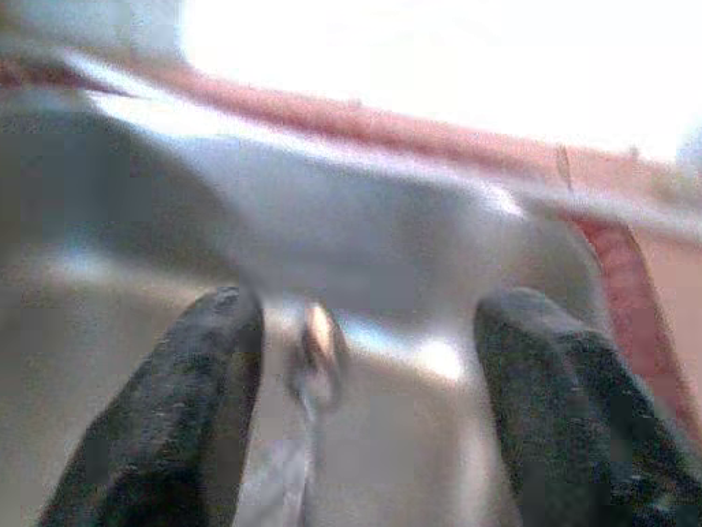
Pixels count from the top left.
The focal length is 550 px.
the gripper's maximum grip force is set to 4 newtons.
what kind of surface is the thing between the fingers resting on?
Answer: a shiny metal basin
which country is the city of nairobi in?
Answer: kenya
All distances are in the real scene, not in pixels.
How far is point column 396, row 286 to point column 317, row 362?
Answer: Around 8.0cm.
Q: distance between point column 272, row 144 and the spoon at pixel column 314, row 348?
Answer: Around 14.1cm.
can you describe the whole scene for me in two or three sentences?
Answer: two dark gripper fingers reach down into a shiny metal basin, with a blurry spoon-like utensil lying between them. there's a reddish edge around the basin and a very bright white area behind it.
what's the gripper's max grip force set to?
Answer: the gripper's maximum grip force is set to 4 newtons.
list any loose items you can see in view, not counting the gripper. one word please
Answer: spoon
The spoon at pixel column 314, row 348 — depth?
Answer: Around 37.6cm.
